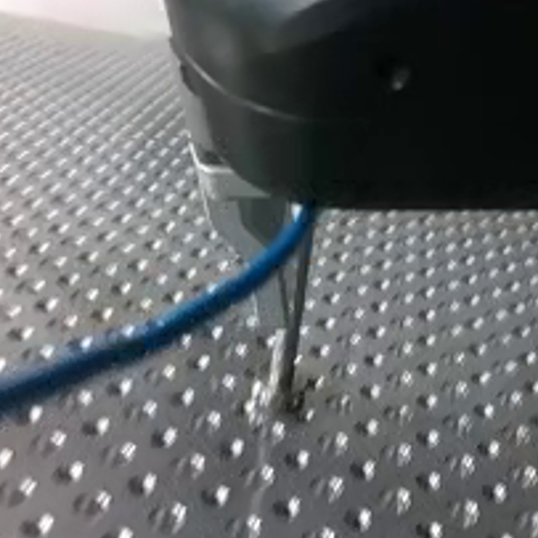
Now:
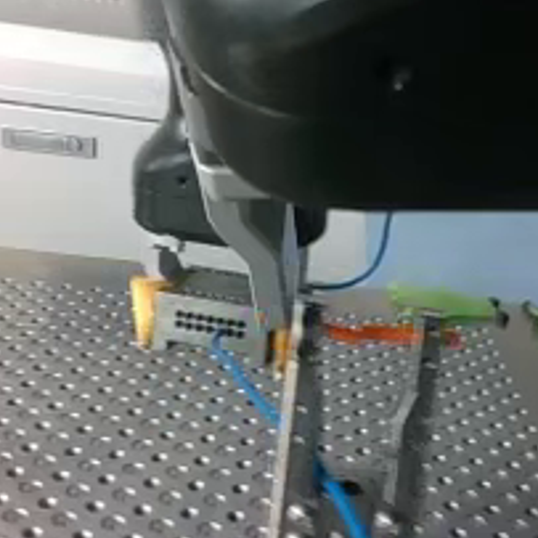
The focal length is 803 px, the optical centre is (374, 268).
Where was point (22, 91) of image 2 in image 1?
out of view
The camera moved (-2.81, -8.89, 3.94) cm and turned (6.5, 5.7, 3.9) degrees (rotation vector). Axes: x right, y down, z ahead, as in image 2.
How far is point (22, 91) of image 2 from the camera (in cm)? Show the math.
In image 1: out of view, so can't triangulate
Depth ≈ 102.7 cm
